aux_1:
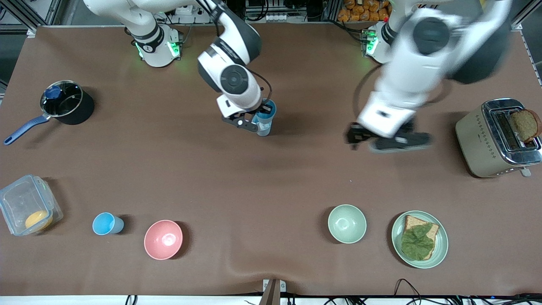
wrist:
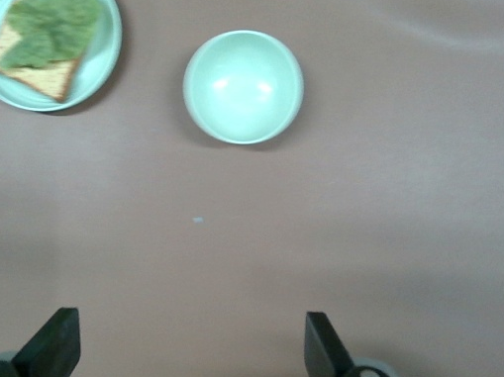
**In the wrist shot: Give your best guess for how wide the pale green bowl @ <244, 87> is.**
About 142 mm across.

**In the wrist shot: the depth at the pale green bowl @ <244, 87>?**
Looks like 494 mm.

